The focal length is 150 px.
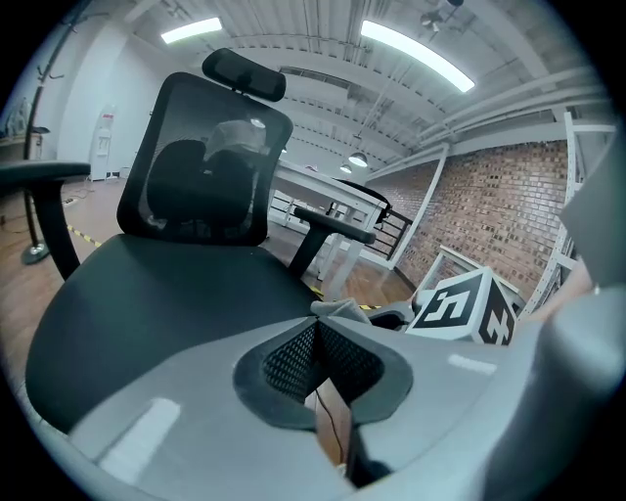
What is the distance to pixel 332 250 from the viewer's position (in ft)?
4.122

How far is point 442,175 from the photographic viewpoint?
77.18 inches

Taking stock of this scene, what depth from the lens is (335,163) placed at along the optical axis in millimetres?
5134

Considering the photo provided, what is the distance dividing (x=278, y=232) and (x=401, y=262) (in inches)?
86.98

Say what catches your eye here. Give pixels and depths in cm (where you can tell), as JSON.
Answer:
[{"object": "seat", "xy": [157, 293]}, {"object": "cloth", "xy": [336, 307], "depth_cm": 20.6}]

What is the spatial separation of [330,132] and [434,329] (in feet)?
18.569

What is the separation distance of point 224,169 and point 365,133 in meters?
4.389

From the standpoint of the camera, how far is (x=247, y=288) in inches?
11.07

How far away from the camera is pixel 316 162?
515.4 centimetres

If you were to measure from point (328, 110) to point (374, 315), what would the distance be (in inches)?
188.48

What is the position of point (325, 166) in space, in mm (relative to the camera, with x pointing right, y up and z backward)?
(422, 3016, -5210)

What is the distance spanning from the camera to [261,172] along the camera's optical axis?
0.476 meters

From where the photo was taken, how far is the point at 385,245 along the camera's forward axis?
2762 mm

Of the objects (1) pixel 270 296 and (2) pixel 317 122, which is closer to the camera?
(1) pixel 270 296

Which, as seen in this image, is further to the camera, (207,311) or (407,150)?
(407,150)

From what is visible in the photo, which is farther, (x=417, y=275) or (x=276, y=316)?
(x=417, y=275)

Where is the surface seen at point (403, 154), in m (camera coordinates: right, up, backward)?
(2.530, 2.609, -3.408)

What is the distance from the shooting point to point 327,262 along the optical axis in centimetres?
129.9
